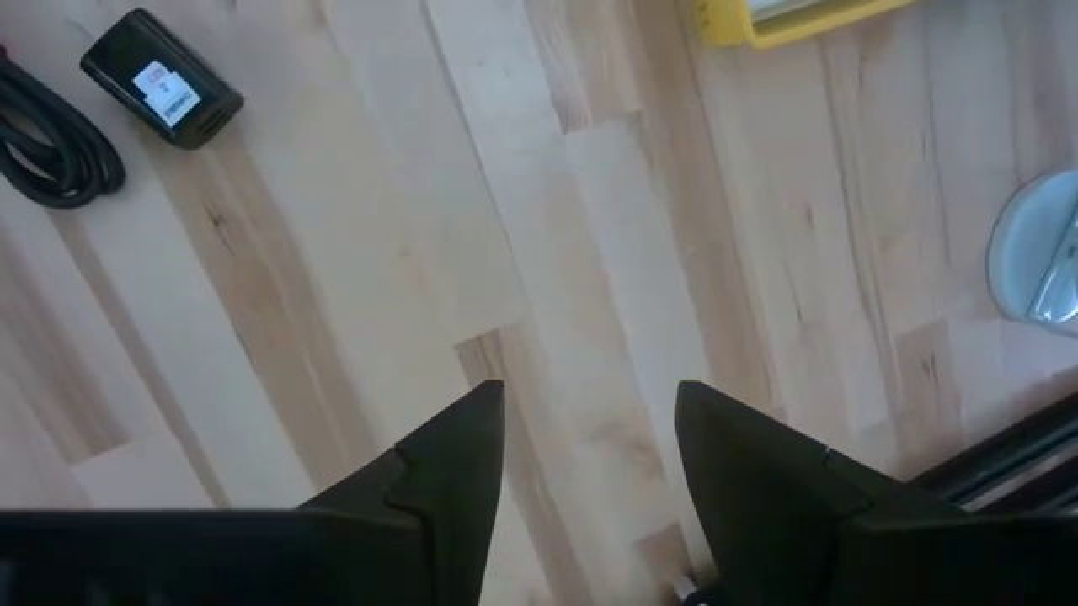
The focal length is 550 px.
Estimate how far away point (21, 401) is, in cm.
23.3
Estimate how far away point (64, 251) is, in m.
0.227
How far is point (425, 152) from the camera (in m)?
0.257
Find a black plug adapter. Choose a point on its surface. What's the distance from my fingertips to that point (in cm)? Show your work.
Where the fingertips would meet: pixel (593, 399), depth ≈ 10.9 cm
Black plug adapter: pixel (144, 66), depth ≈ 19.5 cm
Forward = object depth - fingertip depth = 19.5 - 10.9 = 8.6 cm
Right of the fingertips ≈ -15.4 cm
Down from the fingertips ≈ -10.6 cm
Straight-line distance = √(forward² + right² + down²) = √(8.6² + (-15.4)² + (-10.6)²) = 20.6 cm
